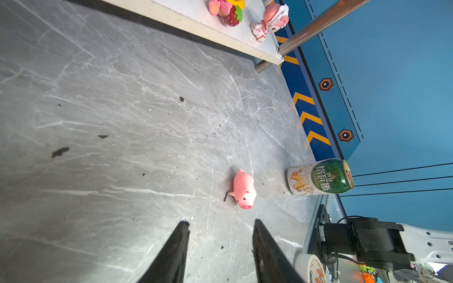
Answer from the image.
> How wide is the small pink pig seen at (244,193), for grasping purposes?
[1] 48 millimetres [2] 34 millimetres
2
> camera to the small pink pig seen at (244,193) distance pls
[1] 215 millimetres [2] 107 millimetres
1
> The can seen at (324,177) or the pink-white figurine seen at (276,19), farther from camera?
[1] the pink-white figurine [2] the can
2
